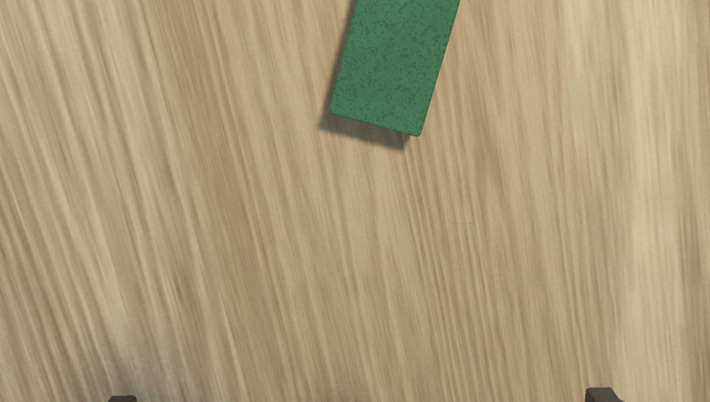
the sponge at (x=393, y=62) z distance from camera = 37.3 centimetres
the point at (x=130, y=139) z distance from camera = 42.5 centimetres
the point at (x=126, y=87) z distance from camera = 41.6 centimetres
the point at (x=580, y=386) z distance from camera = 47.0 centimetres
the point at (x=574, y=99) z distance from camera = 41.9 centimetres
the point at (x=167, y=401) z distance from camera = 47.4 centimetres
